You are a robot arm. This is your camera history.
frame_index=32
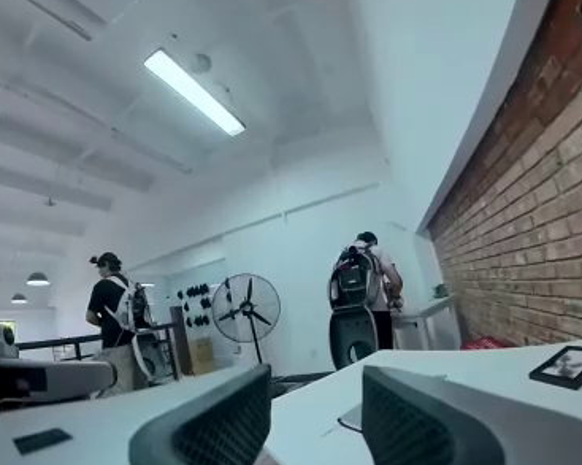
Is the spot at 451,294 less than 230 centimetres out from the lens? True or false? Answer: true
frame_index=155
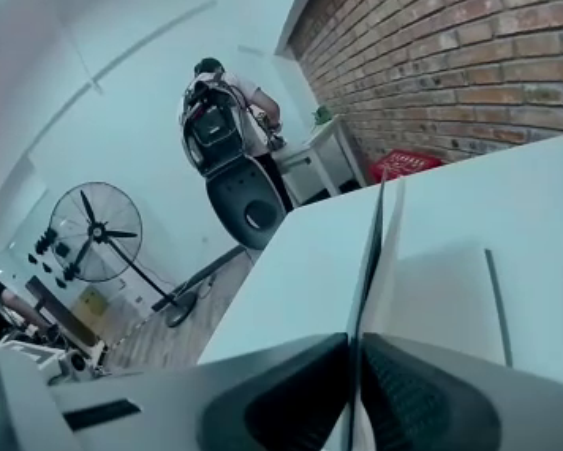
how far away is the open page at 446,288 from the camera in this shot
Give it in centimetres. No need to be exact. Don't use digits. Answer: twenty-one centimetres
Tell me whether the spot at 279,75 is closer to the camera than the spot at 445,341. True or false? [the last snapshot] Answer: false
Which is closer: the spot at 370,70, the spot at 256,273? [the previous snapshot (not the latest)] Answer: the spot at 370,70
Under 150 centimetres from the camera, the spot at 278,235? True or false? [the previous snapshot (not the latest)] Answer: false
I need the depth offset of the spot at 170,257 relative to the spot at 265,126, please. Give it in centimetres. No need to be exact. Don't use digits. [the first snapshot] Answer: ninety-two centimetres
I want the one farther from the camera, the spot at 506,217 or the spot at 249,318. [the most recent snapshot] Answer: the spot at 249,318
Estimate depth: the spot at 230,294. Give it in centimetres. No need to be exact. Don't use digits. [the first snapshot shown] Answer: two hundred seventy-eight centimetres
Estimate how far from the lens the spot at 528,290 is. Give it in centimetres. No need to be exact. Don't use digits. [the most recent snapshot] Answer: fourteen centimetres
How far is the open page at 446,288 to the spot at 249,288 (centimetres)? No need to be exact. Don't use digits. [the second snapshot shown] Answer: thirty-four centimetres
